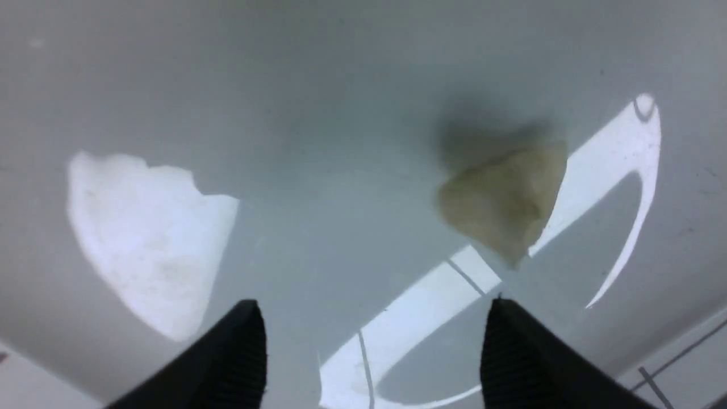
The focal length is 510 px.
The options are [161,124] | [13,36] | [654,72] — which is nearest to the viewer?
[13,36]

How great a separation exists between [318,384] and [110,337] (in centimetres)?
7.4

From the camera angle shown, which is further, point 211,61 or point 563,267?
point 563,267

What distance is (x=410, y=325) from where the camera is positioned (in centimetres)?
19.1

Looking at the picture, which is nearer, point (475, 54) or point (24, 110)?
point (24, 110)

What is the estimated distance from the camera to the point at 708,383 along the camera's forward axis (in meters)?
0.243

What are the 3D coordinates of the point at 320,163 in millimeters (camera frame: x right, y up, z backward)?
(-14, 15, -160)

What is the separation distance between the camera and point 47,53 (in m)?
0.129

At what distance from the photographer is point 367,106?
6.12 inches

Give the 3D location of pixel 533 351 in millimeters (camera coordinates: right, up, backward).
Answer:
(29, -25, -90)

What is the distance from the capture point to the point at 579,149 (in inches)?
6.92

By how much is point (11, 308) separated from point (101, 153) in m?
0.062

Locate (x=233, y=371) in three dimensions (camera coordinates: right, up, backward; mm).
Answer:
(-24, -29, -91)

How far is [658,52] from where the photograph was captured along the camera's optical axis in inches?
6.56

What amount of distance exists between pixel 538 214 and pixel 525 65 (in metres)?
0.052

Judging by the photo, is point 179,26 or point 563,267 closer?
point 179,26

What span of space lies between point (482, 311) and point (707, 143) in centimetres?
10.0

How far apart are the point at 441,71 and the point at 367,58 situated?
0.076 ft

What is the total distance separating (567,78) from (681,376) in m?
0.161

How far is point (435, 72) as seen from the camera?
0.155m

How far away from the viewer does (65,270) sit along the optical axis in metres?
0.155

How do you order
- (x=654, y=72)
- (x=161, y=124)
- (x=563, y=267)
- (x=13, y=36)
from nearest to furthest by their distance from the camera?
(x=13, y=36)
(x=161, y=124)
(x=654, y=72)
(x=563, y=267)

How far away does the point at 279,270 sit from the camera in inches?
6.77
